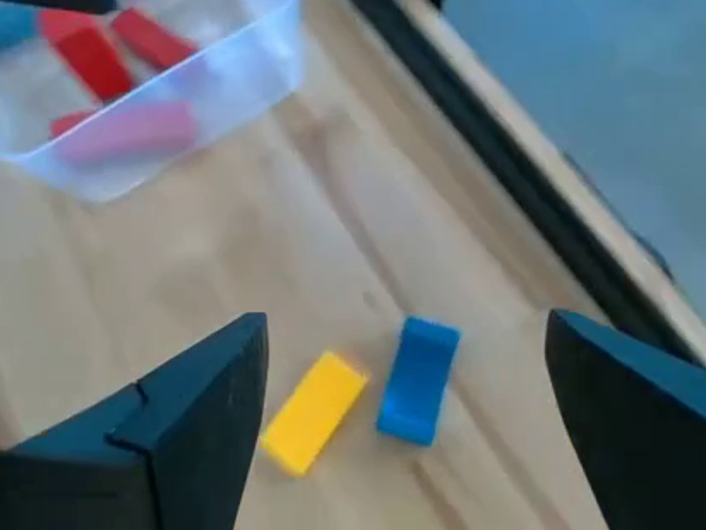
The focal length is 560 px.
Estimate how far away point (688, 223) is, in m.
1.25
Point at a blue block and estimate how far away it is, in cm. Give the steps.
Location: (417, 381)
Opposite edges: (402, 440), (432, 322)
Size in pixels = √((432 − 402)² + (440 − 322)²) = 122 px
Real size ≈ 6.2 cm
Distance = focal length × real size / size in pixels = 560 × 6.2 / 122 = 28.5 cm
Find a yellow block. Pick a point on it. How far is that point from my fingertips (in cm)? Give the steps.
Where the fingertips would meet: at (414, 332), depth ≈ 10.9 cm
Yellow block: at (312, 414), depth ≈ 29.7 cm
Ahead = object depth − fingertip depth = 29.7 − 10.9 = 18.8 cm
Right of the fingertips ≈ -3.6 cm
Down from the fingertips ≈ 7.6 cm
Total distance = √(ahead² + right² + down²) = √(18.8² + (-3.6)² + 7.6²) = 20.6 cm
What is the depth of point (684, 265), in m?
1.22
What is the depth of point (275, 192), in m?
0.36
